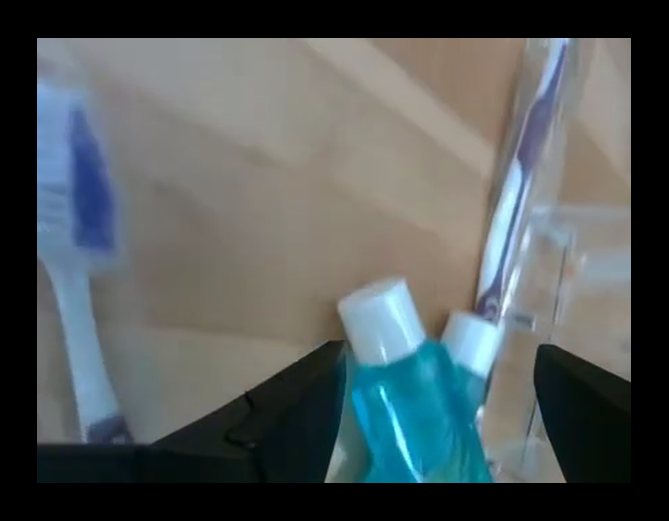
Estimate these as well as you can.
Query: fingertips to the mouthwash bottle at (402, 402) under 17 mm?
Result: No
